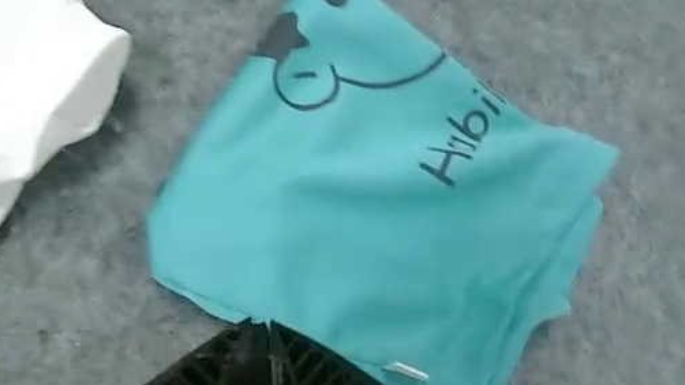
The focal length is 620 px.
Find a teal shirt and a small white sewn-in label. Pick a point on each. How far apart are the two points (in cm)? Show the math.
Teal shirt: at (362, 200), depth ~ 24.2 cm
Small white sewn-in label: at (397, 367), depth ~ 24.2 cm
Difference across the image ~ 6.7 cm
Depth difference = 24.2 - 24.2 = 0.0 cm
Straight-line distance = sqrt(difference across the image**2 + depth difference**2) = sqrt(6.7**2 + 0.0**2) = 6.7 cm
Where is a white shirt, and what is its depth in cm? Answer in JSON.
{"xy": [3, 70], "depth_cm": 20.9}
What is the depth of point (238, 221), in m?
0.23
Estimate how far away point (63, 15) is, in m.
0.21
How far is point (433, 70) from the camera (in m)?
0.26
